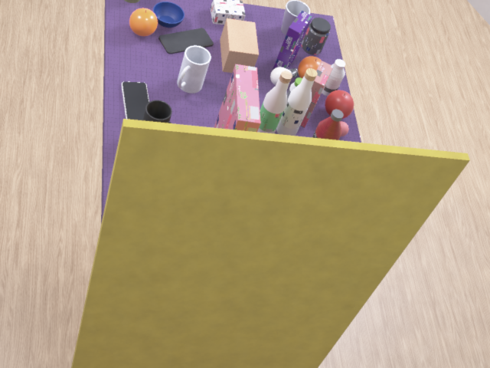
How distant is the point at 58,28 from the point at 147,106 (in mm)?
1694

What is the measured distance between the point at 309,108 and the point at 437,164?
1.875 ft

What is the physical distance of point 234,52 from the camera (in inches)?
92.97

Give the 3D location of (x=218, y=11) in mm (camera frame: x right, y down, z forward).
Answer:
(-79, -516, 2505)

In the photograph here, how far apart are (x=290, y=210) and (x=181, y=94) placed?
0.59 m

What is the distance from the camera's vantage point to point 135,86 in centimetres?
228.7

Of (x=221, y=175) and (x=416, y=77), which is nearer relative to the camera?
(x=221, y=175)

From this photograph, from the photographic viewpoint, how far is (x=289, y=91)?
236.9 centimetres

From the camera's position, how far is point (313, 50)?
8.348ft

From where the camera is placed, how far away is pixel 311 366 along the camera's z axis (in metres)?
2.60

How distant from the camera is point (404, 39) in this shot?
4.23 metres

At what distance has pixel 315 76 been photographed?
7.095 ft

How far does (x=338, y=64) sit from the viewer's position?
94.29 inches

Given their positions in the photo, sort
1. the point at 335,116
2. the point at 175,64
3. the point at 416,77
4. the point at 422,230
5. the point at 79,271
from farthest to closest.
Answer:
the point at 416,77
the point at 422,230
the point at 79,271
the point at 175,64
the point at 335,116

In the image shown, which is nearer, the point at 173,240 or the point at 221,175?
the point at 221,175

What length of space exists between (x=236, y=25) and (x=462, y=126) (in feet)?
6.08

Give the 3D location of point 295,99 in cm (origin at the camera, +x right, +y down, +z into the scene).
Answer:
(13.3, -22.5, 221.6)
